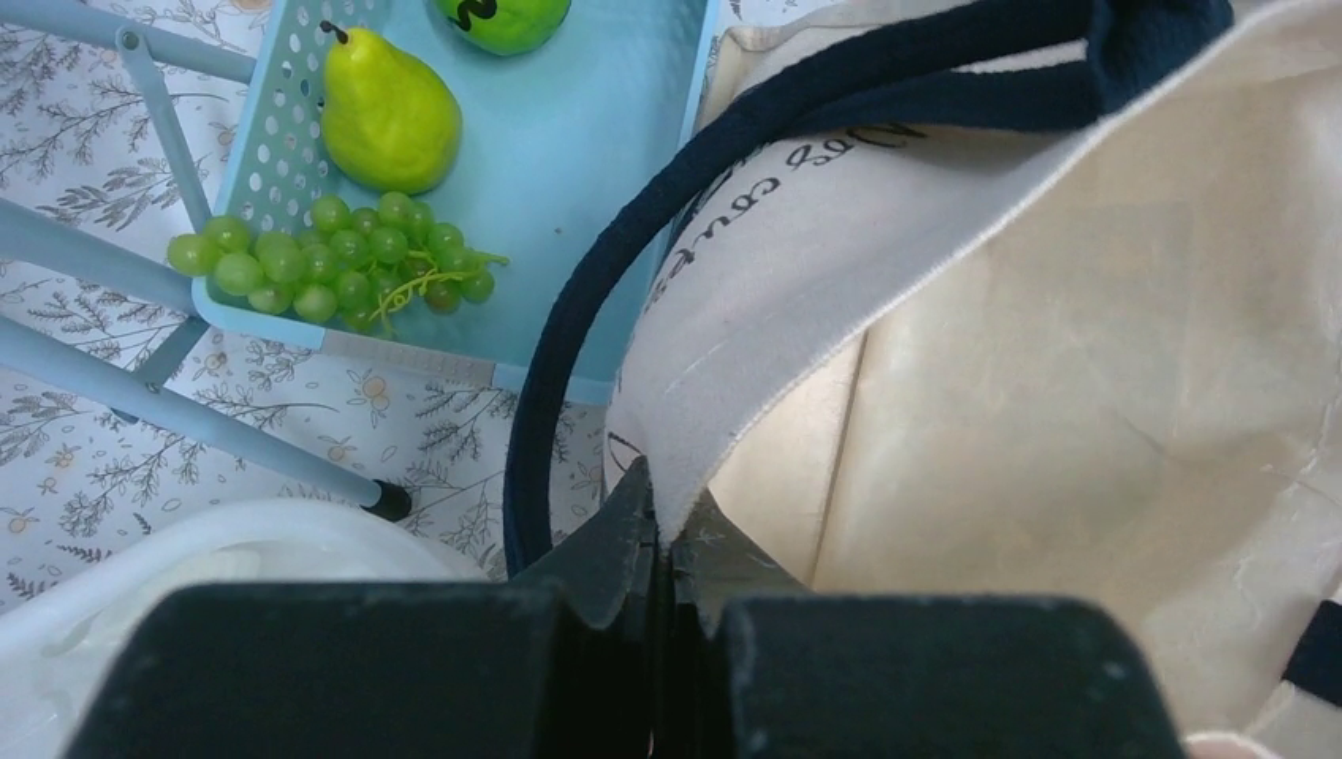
Q: Measure the width of the pear at (x=385, y=114) from the image. (Unit: inches) A rough figure will do. Spell it out.
A: three inches
Q: Give me the depth of the pear at (x=385, y=114). (Unit: inches) A rough figure will do. Spell it out.
A: thirteen inches
Q: How far from the camera would you say the blue basket at (x=610, y=174) is? (Unit: inches) A rough figure will do. Spell it out.
A: sixteen inches
